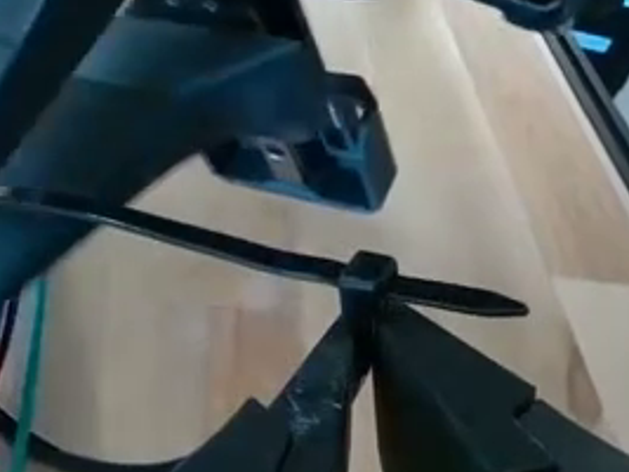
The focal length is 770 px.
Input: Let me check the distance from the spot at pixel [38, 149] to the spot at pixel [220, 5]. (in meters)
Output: Straight line: 0.048 m.
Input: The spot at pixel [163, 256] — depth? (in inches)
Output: Around 8.5 in.
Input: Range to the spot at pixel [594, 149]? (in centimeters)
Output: About 32.0 cm.
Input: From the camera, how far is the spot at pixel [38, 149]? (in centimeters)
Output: Roughly 13.9 cm.
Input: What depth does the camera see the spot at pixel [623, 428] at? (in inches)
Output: It's about 8.7 in away.
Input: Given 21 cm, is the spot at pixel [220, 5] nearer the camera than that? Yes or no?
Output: yes
